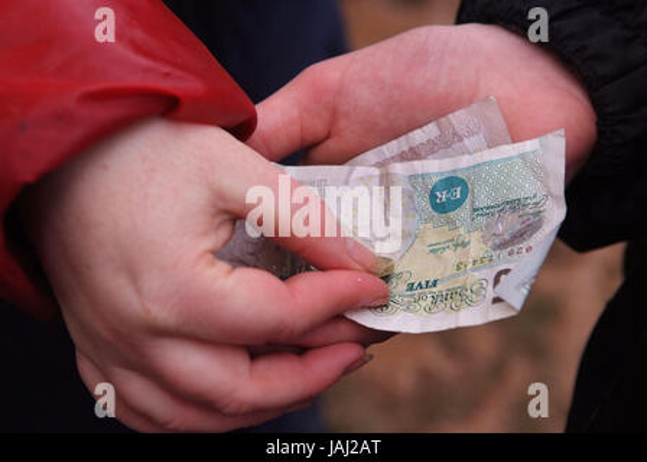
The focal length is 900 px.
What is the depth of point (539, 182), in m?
0.32
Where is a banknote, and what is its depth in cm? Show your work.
Position in the image: (444, 240)
Endpoints: (221, 257), (562, 188)
Size in pixels = sqrt((562 - 221)^2 + (257 - 188)^2) = 348 px
Actual size: about 12.7 cm
Distance from the camera = focal length * actual size / size in pixels = 900 * 12.7 / 348 = 32.8 cm
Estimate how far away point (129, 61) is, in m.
0.26
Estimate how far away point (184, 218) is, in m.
0.27
